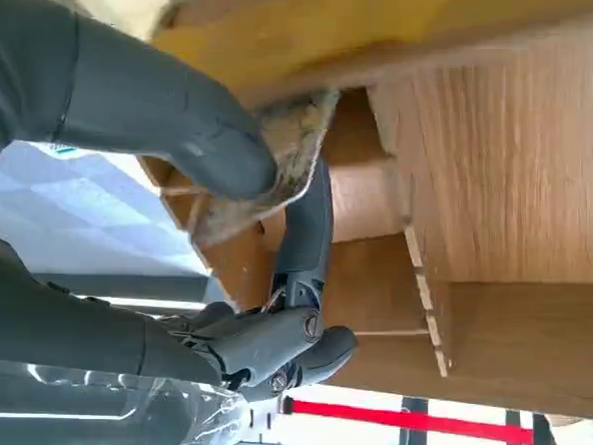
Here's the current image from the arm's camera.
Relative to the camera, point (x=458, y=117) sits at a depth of 17 centimeters.
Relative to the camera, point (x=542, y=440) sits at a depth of 88 centimeters.
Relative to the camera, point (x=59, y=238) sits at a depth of 338 centimeters.
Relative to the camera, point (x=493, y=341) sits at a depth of 21 centimeters.
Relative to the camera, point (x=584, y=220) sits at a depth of 19 centimeters.
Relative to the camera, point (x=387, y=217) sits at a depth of 22 centimeters.
